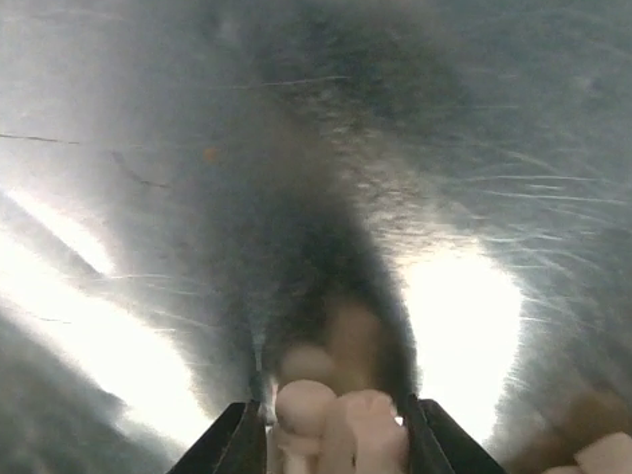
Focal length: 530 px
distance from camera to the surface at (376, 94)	8.6 centimeters.
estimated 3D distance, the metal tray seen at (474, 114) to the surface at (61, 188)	7.2 centimeters.
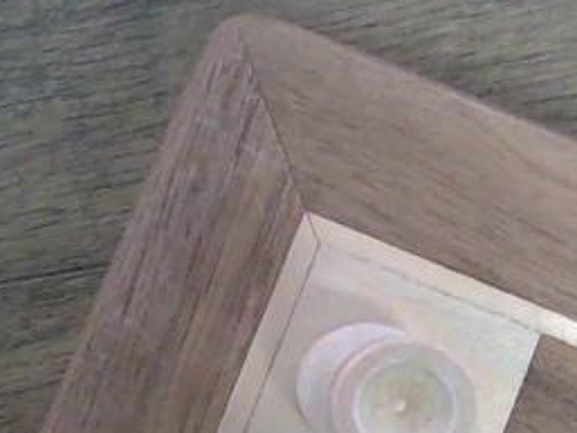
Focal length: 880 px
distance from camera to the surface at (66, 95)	14.0 centimeters.
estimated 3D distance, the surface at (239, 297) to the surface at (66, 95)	5.0 centimeters.
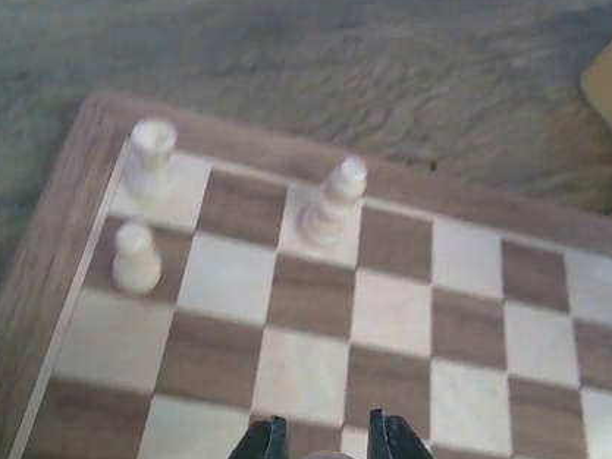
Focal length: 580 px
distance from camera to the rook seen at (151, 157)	18.9 centimeters.
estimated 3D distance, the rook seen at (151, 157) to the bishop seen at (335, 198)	6.1 centimeters.
